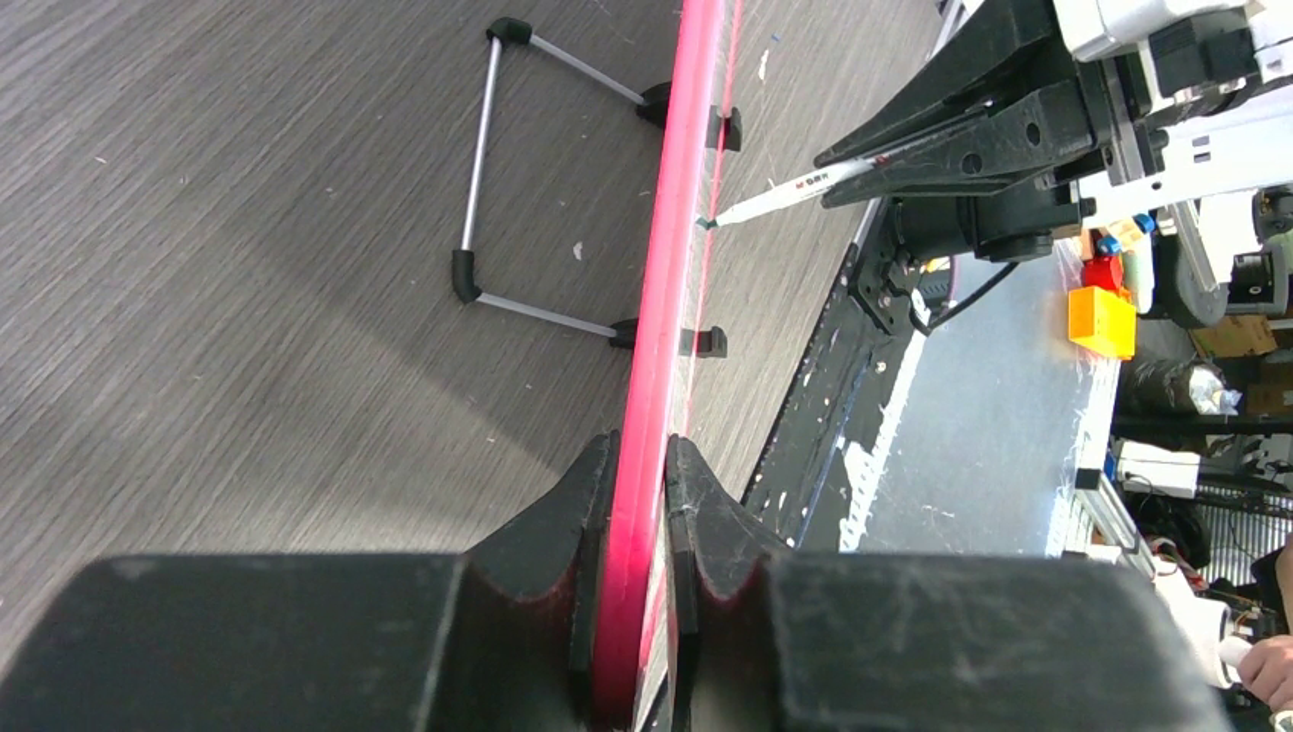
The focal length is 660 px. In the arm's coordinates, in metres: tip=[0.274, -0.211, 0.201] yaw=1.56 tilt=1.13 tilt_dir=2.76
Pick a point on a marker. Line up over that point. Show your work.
Marker: at (819, 182)
Going straight down, the gripper lands at: (385, 451)
Error right in the picture ≈ 0.143 m
Error up in the picture ≈ 0.120 m
Picture right, in the arm's axes = (cos(yaw), sin(yaw)) = (cos(1.56), sin(1.56)) = (0.011, 1.000)
Picture up, in the arm's axes = (-sin(yaw), cos(yaw)) = (-1.000, 0.011)
Move = error right × picture right + error up × picture up = 0.143 × (0.011, 1.000) + 0.120 × (-1.000, 0.011) = (-0.118, 0.144) m
New position = tip + move = (0.274, -0.211) + (-0.118, 0.144) = (0.156, -0.067) m
Distance to move = √((-0.118)² + 0.144²) = 0.186 m
Already lined up (within 0.02 m)? 0.186 ≥ 0.02, so no
